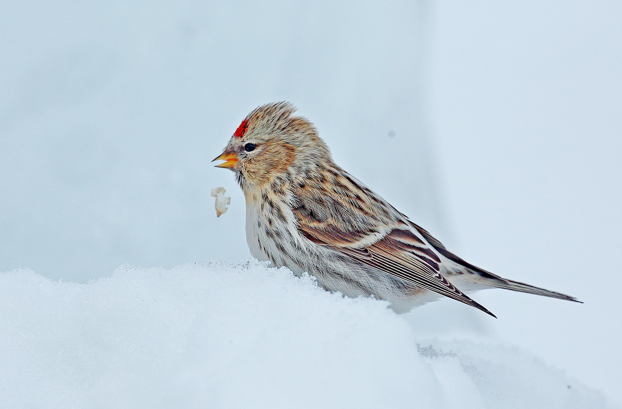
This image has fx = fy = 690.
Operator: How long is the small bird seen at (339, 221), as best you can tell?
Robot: Looks like 12 centimetres.
